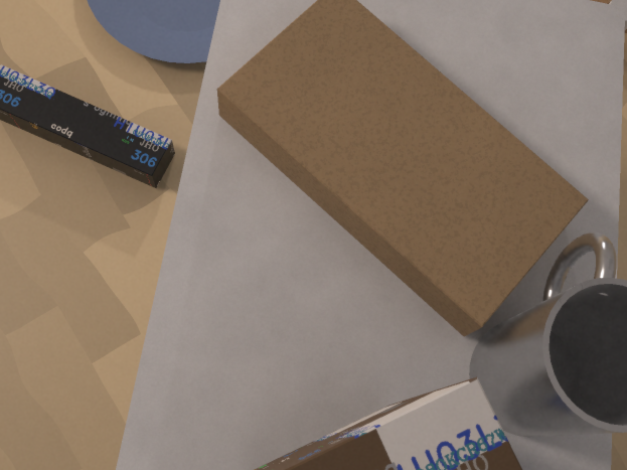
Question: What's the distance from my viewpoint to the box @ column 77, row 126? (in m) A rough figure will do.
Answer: 0.75

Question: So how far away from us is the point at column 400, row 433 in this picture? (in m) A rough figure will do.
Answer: 0.25

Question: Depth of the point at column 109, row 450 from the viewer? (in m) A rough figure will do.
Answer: 0.70

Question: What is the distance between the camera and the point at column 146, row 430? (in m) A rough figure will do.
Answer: 0.41

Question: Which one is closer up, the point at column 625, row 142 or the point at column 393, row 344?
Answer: point at column 393, row 344

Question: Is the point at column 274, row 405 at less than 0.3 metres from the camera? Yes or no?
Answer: No.

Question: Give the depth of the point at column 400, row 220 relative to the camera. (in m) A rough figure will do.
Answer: 0.42

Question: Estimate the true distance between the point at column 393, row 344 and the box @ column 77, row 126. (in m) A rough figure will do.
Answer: 0.45

